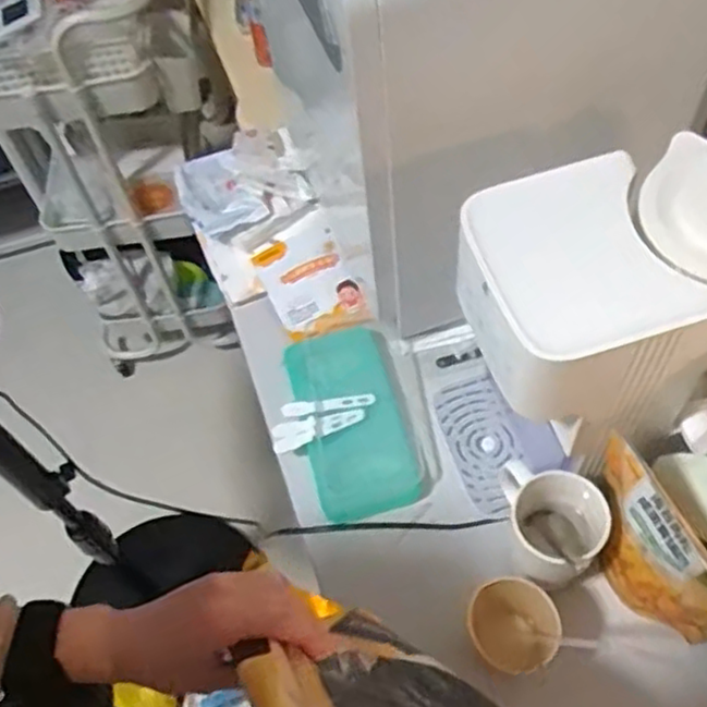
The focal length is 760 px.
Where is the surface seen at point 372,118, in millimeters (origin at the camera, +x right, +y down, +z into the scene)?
(14, -175, 568)

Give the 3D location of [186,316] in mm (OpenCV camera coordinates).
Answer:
(-337, -74, 1544)

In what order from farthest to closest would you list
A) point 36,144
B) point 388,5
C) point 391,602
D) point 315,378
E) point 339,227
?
point 36,144 → point 339,227 → point 315,378 → point 391,602 → point 388,5

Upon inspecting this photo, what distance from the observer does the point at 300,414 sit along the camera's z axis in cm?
76.9

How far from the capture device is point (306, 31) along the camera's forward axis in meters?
1.058

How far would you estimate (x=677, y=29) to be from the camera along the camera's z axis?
59.2 centimetres

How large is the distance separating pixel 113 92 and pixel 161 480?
1.082m

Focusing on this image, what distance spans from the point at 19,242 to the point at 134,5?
87.2 cm

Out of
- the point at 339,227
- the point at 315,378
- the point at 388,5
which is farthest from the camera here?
the point at 339,227

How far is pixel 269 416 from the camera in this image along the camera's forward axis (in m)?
0.777

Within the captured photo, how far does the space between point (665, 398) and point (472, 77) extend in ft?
0.945

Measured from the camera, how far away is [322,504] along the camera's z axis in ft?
2.419

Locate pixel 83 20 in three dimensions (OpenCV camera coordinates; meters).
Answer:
(-0.353, -0.435, 1.012)

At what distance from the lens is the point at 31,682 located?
48.9 cm

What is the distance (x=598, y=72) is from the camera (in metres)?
0.607

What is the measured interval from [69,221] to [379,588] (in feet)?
2.954

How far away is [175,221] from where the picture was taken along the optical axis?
4.306 feet

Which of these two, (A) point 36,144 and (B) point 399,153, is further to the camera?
(A) point 36,144

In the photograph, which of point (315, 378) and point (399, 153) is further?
point (315, 378)

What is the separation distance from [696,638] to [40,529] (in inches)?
46.60

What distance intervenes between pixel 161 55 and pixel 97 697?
896mm

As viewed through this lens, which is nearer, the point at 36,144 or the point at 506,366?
the point at 506,366

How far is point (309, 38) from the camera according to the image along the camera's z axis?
3.497 ft
